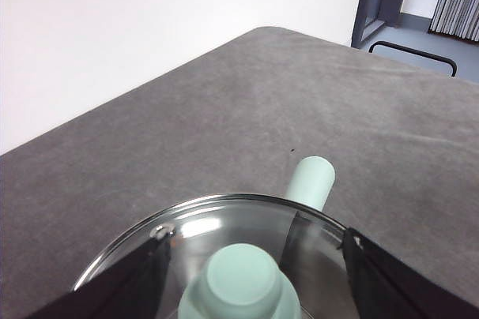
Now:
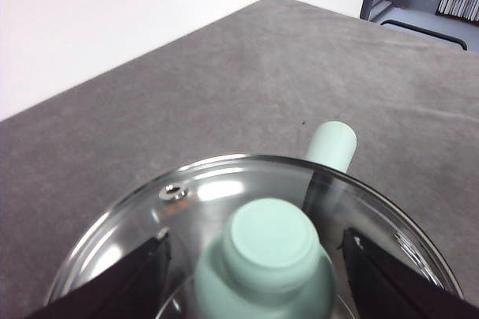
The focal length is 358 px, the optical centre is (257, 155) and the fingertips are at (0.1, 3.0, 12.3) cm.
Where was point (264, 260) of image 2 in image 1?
[233, 299]
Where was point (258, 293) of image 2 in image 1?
out of view
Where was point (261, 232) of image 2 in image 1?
[232, 275]
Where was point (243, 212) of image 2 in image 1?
[217, 256]
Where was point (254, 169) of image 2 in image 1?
[237, 207]
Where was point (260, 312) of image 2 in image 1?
out of view
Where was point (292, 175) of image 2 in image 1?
[272, 212]
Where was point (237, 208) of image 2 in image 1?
[214, 251]
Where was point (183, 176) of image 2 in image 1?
[172, 215]
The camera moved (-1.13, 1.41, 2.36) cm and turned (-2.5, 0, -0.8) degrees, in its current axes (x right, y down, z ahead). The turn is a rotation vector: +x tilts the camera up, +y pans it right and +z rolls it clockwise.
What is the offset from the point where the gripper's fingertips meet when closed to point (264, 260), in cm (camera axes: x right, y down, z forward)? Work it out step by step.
Same point in image 1: (233, 299)
Lens distortion: small
With the camera's turn undone = (233, 299) rotated by (2.5, 0, 0.8) degrees = (232, 281)
Shift in x = 232 - 264 = -32 px
Pixels from centre = 232 - 257 = -25 px
Depth = (focal length * move right - pixels from centre * move ahead) / shift = (358 * (-1.13) - (-25) * 2.36) / (-32) = (-404.54 - (-59)) / (-32) = -345.54 / (-32) = 10.8 cm
Right of the camera = (x - centre x) * depth / focal length = (264 - 257) * 10.8 / 358 = 0.2 cm
Down from the camera = (y - centre y) * depth / focal length = (260 - 155) * 10.8 / 358 = 3.2 cm
From the fingertips = (right, down, depth) - fingertips = (0.2, 3.2, 10.8) - (0.1, 3.0, 12.3) = (0.1, 0.2, -1.5) cm
Between the fingers? yes
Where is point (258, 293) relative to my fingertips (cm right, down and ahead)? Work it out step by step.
Same point in image 1: out of view, so can't triangulate
Depth by eye ~ 10.8 cm
Right of the camera = (x - centre x) * depth / focal length = (258 - 257) * 10.8 / 358 = 0.0 cm
Down from the camera = (y - centre y) * depth / focal length = (293 - 155) * 10.8 / 358 = 4.2 cm
From the fingertips = (right, down, depth) - fingertips = (0.0, 4.2, 10.8) - (0.1, 3.0, 12.3) = (-0.1, 1.2, -1.5) cm
Between the fingers? yes
